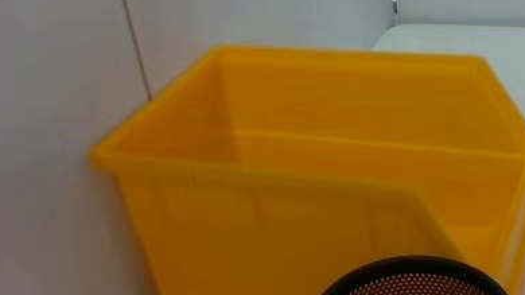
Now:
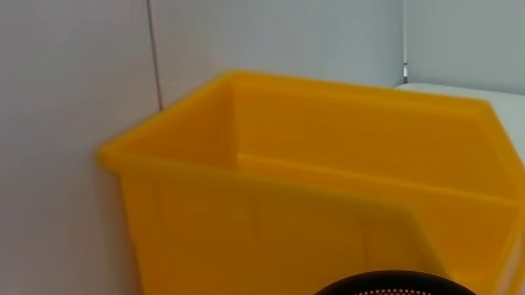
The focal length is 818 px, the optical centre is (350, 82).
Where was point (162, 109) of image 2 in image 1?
[151, 98]
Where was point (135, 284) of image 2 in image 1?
[146, 275]
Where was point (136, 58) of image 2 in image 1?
[118, 52]
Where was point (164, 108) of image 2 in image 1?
[153, 96]
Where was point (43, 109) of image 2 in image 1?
[28, 121]
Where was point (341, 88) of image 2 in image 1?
[331, 56]
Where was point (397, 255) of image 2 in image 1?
[405, 234]
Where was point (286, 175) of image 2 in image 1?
[285, 147]
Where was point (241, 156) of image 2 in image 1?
[238, 132]
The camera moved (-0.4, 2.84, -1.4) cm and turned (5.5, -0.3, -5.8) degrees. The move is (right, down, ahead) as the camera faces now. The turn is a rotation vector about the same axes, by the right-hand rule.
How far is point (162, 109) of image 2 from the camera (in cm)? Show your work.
Same point in image 1: (151, 98)
Lens distortion: small
Without the rotation = (151, 98) rotated by (-5.5, 0.3, 5.8) degrees = (150, 157)
Shift in y = 157 - 109 = 48 px
Pixels from centre = 157 - 82 = 75 px
Depth = (focal length × move down - pixels from centre × move ahead) / shift = (818 × 2.84 - 75 × (-1.4)) / 48 = (2323.12 - (-105)) / 48 = 2428.12 / 48 = 50.6 cm
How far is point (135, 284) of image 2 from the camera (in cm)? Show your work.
Same point in image 1: (146, 275)
Lens distortion: small
Without the rotation = (146, 275) rotated by (-5.5, 0.3, 5.8) degrees = (122, 337)
Shift in y = 337 - 284 = 53 px
Pixels from centre = 337 - 82 = 255 px
Depth = (focal length × move down - pixels from centre × move ahead) / shift = (818 × 2.84 - 255 × (-1.4)) / 53 = (2323.12 - (-357)) / 53 = 2680.12 / 53 = 50.6 cm
